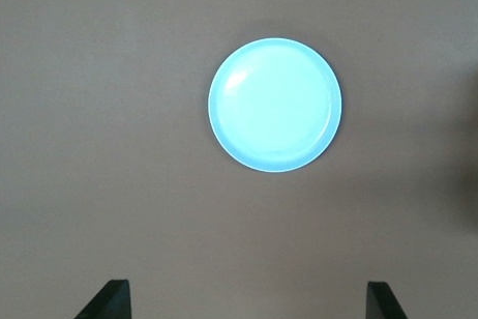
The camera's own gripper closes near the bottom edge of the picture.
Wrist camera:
To be in line with the blue plate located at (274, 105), the fingertips should slide 1.1 cm right.
The forward distance from the fingertips along the tool axis to the blue plate is 41.9 cm.
